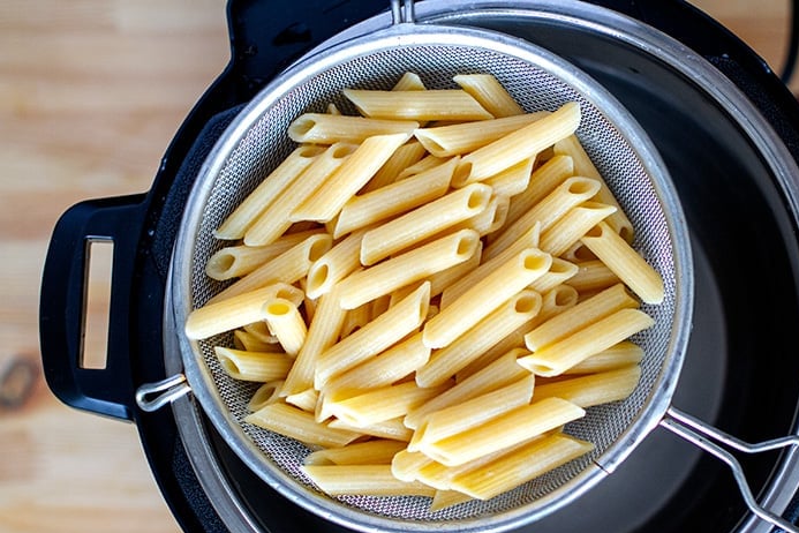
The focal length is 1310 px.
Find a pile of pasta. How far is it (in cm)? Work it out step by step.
Location: (431, 291)
Endpoints: (217, 357), (632, 229)
Apparent span = sqrt((632 - 217)**2 + (357 - 229)**2) = 434 px
Real span ~ 14.8 cm
Depth = focal length * real span / apparent span = 1310 * 14.8 / 434 = 44.7 cm
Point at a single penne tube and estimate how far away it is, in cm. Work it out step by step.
Location: (503, 432)
Endpoints: (429, 456), (579, 406)
Apparent span = sqrt((579 - 429)**2 + (456 - 406)**2) = 158 px
Real span ~ 5.2 cm
Depth = focal length * real span / apparent span = 1310 * 5.2 / 158 = 43.1 cm
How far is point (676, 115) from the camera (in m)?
0.492
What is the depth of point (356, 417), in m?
0.429
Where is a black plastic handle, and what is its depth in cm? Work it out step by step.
Location: (72, 305)
Endpoints: (83, 408), (97, 201)
Apparent span = sqrt((97 - 83)**2 + (408 - 201)**2) = 207 px
Real span ~ 7.3 cm
Depth = focal length * real span / apparent span = 1310 * 7.3 / 207 = 46.2 cm
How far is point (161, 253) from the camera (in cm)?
46.4
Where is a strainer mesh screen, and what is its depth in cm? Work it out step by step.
Location: (436, 75)
Endpoints: (218, 179), (671, 324)
Apparent span = sqrt((671 - 218)**2 + (324 - 179)**2) = 476 px
Real span ~ 16.9 cm
Depth = focal length * real span / apparent span = 1310 * 16.9 / 476 = 46.5 cm
